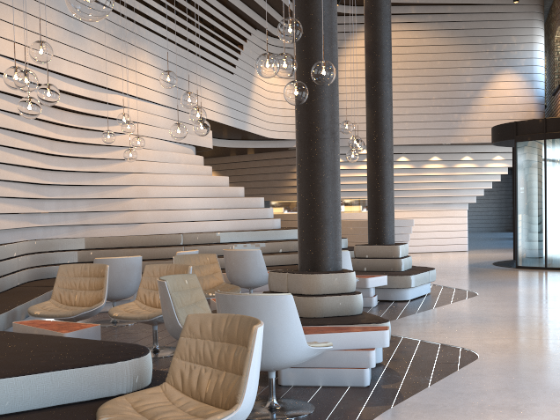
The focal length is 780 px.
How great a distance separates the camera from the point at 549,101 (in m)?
20.2

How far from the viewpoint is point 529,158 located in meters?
14.4

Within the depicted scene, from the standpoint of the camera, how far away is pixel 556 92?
60.2ft

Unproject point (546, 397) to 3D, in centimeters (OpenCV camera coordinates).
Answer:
(170, 120, 491)

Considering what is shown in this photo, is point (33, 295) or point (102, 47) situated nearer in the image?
point (33, 295)

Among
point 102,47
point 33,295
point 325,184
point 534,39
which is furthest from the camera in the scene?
point 534,39

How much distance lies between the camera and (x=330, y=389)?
5.30 meters

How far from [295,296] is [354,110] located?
12.9 meters

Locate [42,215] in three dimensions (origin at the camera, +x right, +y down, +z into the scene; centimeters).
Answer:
(-311, 7, 1021)

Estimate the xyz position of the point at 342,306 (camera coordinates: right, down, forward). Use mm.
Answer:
(514, 791, 6301)

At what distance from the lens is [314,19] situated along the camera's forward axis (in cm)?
649

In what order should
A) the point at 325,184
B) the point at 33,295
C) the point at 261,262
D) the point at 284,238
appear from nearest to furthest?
the point at 325,184 < the point at 33,295 < the point at 261,262 < the point at 284,238

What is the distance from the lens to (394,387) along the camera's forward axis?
5.31 meters

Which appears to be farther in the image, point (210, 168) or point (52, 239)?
point (210, 168)

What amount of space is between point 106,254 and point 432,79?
1059 centimetres

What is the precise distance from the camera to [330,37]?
6.53m

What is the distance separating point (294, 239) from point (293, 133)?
660 cm

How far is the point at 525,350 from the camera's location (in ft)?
21.3

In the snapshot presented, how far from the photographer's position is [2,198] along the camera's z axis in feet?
28.1

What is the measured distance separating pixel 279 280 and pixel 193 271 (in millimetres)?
2288

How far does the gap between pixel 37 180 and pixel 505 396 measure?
654 centimetres

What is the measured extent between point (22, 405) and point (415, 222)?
17342mm
